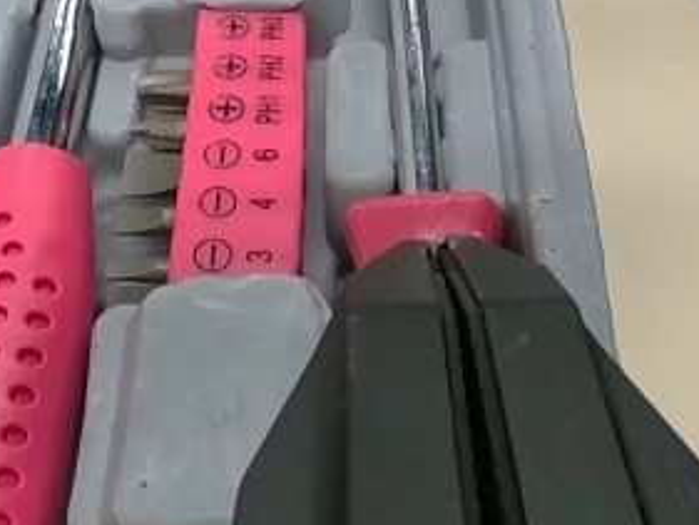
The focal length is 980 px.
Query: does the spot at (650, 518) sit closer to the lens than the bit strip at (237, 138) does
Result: yes
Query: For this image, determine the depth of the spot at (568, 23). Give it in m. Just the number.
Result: 0.147
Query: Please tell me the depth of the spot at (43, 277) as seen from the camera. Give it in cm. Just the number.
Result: 11.0
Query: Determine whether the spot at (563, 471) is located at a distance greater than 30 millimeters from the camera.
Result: yes
